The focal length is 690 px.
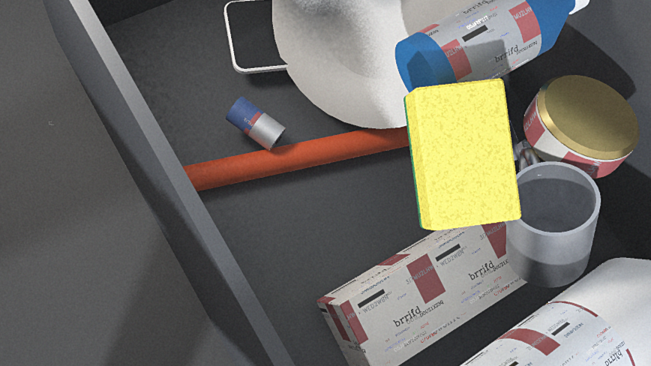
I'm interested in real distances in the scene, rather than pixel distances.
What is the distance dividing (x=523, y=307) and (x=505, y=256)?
91mm

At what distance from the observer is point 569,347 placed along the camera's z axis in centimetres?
46.5

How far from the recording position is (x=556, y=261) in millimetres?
521

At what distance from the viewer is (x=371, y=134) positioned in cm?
65.7

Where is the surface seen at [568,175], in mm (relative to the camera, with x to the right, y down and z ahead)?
(187, -6, 529)

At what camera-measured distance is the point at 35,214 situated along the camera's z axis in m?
0.605

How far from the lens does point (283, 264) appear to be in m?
0.626

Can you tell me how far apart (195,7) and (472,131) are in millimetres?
354

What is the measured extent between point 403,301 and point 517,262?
0.097 metres

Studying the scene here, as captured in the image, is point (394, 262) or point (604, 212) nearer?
point (394, 262)

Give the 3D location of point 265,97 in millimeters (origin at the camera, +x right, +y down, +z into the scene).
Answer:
(-60, -84, 679)

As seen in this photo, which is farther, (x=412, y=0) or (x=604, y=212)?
(x=604, y=212)

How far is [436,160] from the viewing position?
0.472 metres

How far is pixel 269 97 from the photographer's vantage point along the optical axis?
680 millimetres

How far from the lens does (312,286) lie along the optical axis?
623 millimetres

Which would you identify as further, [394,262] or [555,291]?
[555,291]

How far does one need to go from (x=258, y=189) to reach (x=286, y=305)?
0.112m
